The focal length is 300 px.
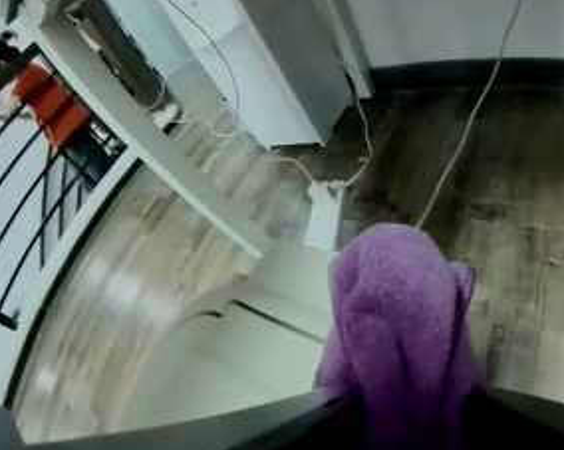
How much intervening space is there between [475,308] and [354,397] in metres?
0.478

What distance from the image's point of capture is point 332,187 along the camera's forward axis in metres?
0.767

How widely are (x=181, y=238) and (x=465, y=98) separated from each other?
1.088 m

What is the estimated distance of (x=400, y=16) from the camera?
78.6cm

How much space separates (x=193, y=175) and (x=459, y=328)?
624 millimetres

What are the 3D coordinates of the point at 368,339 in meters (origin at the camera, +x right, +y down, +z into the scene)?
(0.026, 0.038, 0.091)

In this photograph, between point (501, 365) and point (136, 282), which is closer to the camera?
point (501, 365)

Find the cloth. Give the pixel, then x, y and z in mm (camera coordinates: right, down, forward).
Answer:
(398, 326), at (35, 33, 87)

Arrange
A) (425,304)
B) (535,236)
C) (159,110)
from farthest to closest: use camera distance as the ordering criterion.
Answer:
(159,110), (535,236), (425,304)

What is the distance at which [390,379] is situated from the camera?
0.271 feet

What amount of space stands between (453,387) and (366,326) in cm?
3.5

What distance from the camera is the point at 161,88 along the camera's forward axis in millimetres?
2187

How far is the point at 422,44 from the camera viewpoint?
0.813 meters

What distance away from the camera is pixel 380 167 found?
2.615 feet

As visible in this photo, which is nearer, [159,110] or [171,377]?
[171,377]

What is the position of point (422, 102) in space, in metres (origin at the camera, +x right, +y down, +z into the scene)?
(0.432, -0.422, 0.880)

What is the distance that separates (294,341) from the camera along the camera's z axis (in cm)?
15.3

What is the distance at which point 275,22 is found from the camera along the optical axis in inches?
31.17
